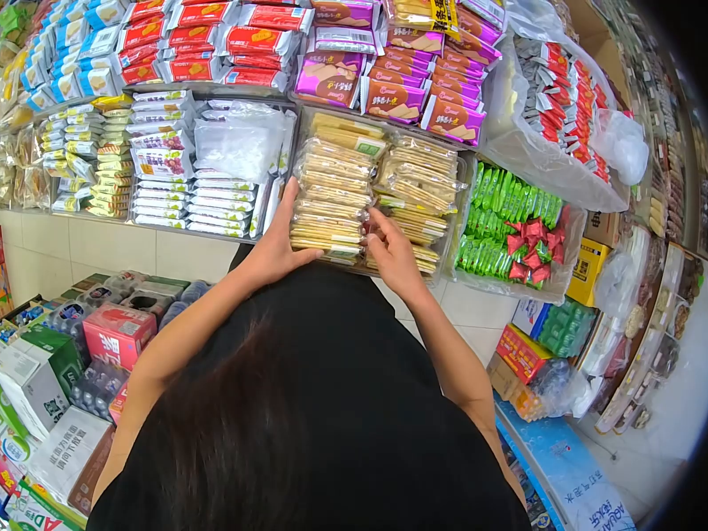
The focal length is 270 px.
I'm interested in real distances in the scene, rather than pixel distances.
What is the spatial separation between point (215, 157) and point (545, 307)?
184.6cm

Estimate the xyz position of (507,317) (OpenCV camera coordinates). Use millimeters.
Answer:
(1089, 348, 1668)

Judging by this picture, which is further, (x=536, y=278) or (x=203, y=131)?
(x=536, y=278)

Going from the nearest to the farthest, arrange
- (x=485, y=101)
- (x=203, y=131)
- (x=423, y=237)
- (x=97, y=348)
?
1. (x=203, y=131)
2. (x=485, y=101)
3. (x=423, y=237)
4. (x=97, y=348)

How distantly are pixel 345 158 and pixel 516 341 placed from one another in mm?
1752

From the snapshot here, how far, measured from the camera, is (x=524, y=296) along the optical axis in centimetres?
56.7

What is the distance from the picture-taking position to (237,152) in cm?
35.9

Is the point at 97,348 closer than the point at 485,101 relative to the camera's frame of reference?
No

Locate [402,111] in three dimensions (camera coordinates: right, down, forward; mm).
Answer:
(72, -206, 321)

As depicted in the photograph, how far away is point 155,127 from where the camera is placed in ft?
1.014

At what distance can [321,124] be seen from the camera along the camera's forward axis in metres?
0.359

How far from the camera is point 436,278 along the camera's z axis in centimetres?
50.2

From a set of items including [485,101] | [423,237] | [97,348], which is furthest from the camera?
[97,348]

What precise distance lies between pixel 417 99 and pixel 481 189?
25.3 centimetres

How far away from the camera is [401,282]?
0.367 m

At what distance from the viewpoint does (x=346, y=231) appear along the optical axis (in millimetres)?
403

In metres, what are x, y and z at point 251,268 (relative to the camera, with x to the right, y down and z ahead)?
(-0.135, 0.004, 0.343)

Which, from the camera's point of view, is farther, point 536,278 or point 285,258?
point 536,278

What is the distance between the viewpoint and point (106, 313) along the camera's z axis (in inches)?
27.65

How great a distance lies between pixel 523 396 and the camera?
136.8cm

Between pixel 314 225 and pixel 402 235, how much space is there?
0.127 m

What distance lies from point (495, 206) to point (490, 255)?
0.559 feet

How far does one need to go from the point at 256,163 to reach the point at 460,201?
0.358 meters
